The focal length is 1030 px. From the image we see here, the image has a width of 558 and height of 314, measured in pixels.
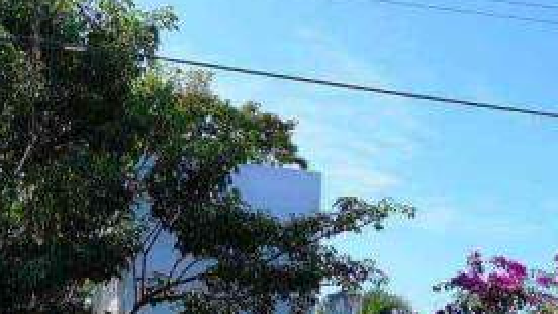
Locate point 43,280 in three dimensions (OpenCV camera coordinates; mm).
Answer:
(-2553, 1352, 11509)

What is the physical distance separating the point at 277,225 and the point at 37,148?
3.09 metres

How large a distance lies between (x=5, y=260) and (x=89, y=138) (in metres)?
1.95

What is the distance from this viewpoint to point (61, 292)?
12.6 metres

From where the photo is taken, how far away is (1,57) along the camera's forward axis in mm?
12230

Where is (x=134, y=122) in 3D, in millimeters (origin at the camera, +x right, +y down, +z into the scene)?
(-1702, -399, 12556)

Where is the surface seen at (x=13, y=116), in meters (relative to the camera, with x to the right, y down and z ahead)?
(-3.10, -0.46, 12.55)

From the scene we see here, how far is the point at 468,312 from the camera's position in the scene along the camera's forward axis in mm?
13477

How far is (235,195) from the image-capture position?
42.8ft

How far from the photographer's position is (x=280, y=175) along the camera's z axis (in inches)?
620

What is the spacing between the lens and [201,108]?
1456 cm

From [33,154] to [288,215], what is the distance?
13.1 feet

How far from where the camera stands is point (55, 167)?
11.9 m

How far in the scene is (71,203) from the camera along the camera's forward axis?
39.3ft

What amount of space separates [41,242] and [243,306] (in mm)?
2631

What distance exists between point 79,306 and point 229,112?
3.65m

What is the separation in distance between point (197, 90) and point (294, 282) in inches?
293

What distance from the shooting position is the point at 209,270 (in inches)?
513
